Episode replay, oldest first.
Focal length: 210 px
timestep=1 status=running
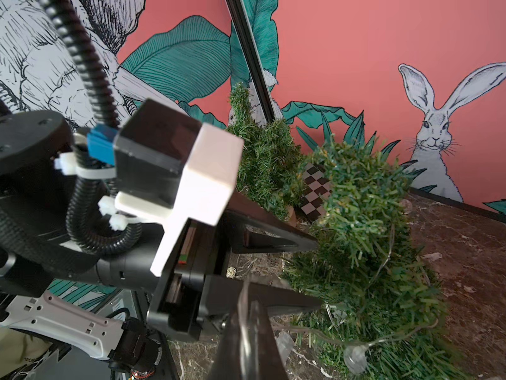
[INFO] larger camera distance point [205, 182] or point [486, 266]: point [486, 266]
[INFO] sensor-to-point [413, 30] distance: 42.6cm
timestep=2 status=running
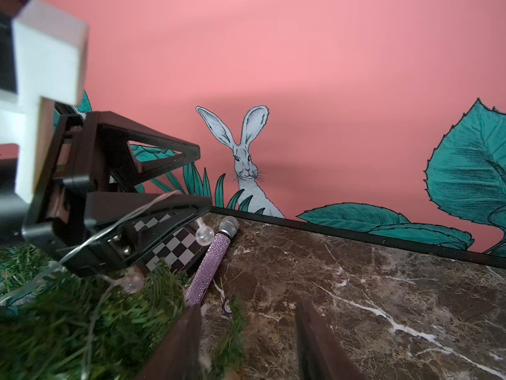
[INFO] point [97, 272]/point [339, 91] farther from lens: point [339, 91]
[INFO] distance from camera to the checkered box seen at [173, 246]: 54.9cm
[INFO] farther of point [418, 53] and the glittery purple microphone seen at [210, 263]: the glittery purple microphone seen at [210, 263]
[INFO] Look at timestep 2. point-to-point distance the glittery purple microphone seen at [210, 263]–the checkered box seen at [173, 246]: 12.8cm
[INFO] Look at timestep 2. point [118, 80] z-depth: 49.7cm
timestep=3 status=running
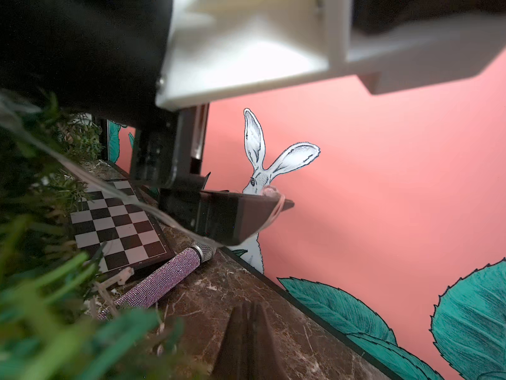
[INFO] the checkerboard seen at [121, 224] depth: 41.9cm
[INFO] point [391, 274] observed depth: 37.7cm
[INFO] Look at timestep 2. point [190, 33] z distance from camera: 37.1cm
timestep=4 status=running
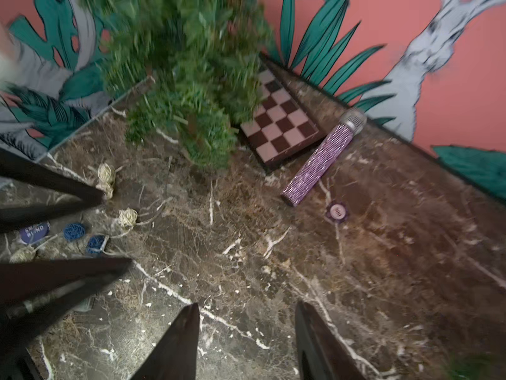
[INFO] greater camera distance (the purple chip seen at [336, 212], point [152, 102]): the purple chip seen at [336, 212]
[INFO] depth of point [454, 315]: 34.1cm
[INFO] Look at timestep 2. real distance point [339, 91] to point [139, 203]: 33.6cm
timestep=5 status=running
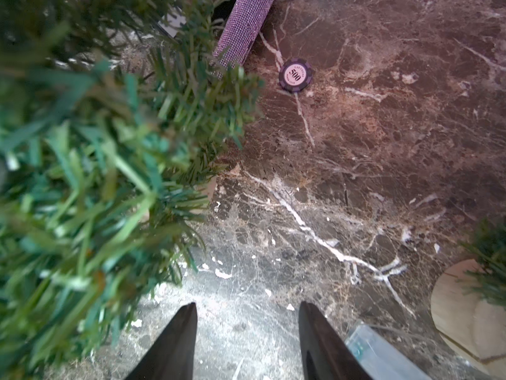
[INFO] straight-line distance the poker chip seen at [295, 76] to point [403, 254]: 22.8cm
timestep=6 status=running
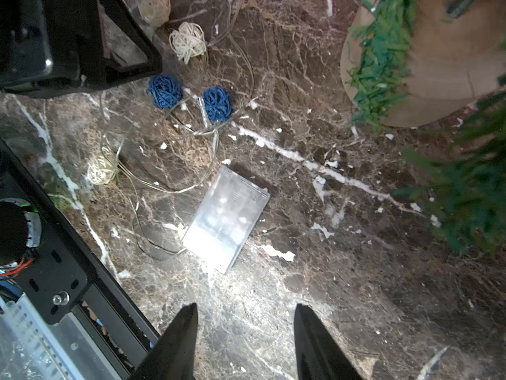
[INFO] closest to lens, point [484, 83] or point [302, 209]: point [484, 83]
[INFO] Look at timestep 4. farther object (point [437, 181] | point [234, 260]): point [437, 181]
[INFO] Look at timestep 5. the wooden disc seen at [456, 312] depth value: 19.3cm
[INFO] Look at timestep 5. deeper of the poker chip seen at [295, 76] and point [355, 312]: the poker chip seen at [295, 76]
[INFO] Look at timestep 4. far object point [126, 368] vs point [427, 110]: point [427, 110]
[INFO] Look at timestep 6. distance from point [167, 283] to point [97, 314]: 8.5cm
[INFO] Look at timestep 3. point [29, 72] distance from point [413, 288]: 49.1cm
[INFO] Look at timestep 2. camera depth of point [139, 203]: 13.3cm
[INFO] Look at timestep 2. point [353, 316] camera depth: 38.4cm
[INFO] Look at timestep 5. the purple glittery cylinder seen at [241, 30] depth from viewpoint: 26.0cm
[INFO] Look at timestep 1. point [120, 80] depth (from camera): 54.9cm
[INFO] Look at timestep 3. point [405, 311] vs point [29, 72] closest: point [29, 72]
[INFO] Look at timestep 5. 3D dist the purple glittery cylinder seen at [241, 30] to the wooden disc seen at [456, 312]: 34.7cm
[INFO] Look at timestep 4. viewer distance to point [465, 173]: 46.3cm
